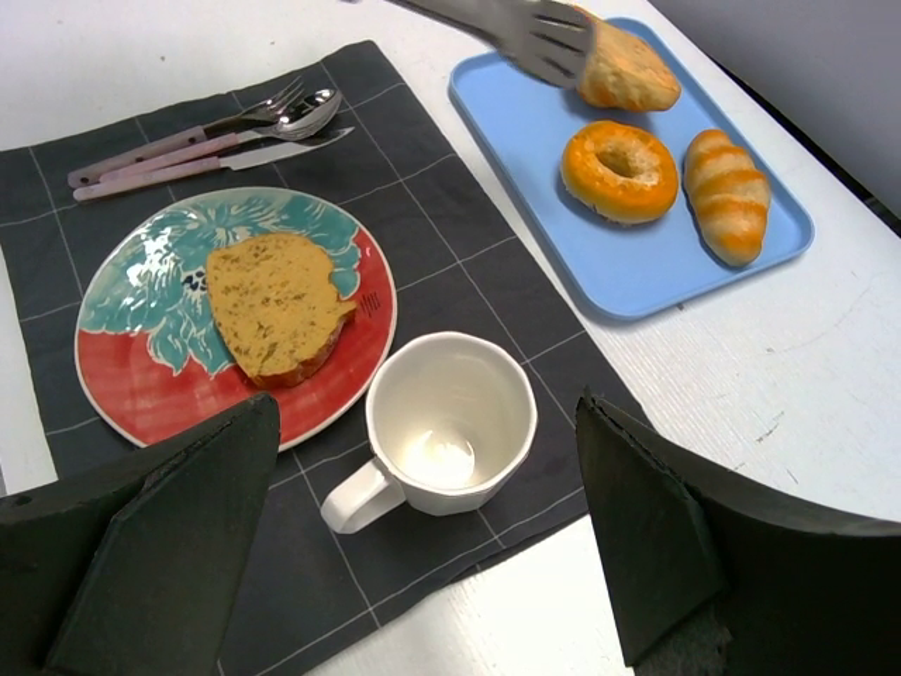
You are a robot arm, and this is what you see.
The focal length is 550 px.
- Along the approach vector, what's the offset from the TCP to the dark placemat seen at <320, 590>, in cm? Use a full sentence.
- Counting only the direction the gripper points, the dark placemat seen at <320, 590> is ahead of the jaw tips by 1.1 centimetres.
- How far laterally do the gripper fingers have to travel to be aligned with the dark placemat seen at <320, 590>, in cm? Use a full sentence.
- Relative to the jaws, the side-to-side position of the dark placemat seen at <320, 590> is 7.1 centimetres left.
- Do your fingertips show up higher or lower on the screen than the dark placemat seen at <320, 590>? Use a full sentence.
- In the camera image, the fingertips appear higher than the dark placemat seen at <320, 590>.
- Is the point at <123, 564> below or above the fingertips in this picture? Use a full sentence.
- The point at <123, 564> appears below the fingertips in the picture.
